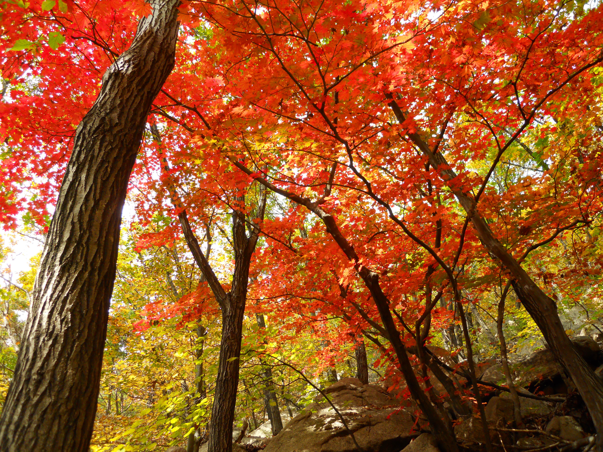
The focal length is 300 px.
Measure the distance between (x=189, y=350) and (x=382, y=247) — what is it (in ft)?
15.4

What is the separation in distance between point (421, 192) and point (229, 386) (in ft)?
12.3

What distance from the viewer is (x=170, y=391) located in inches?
429

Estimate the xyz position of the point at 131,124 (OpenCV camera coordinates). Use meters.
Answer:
(-1.30, -0.78, 2.27)

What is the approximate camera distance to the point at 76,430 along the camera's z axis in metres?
1.49

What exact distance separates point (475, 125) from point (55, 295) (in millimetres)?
5476

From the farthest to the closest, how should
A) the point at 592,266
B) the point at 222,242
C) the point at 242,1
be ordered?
the point at 222,242 > the point at 592,266 > the point at 242,1

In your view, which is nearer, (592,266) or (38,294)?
(38,294)

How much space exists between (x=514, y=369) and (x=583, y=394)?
2.91 meters

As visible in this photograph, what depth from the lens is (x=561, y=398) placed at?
4359mm

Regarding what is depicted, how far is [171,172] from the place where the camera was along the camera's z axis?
5.21 meters

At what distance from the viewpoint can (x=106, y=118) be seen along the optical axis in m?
2.18

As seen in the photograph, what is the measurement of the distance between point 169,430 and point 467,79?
5731 millimetres

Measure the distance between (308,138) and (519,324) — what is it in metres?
16.7

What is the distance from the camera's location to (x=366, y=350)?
1113 cm

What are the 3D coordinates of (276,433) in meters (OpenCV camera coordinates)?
(-0.78, 6.53, 9.30)

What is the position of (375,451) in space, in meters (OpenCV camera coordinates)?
(1.17, 3.56, 4.67)

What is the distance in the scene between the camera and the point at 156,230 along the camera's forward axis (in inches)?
288

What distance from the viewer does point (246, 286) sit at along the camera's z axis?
4602mm

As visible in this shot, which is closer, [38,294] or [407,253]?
[38,294]

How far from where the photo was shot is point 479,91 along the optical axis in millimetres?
3422

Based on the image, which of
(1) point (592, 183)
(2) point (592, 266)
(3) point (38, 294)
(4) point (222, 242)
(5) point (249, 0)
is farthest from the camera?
(4) point (222, 242)

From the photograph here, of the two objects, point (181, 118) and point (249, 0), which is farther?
point (181, 118)
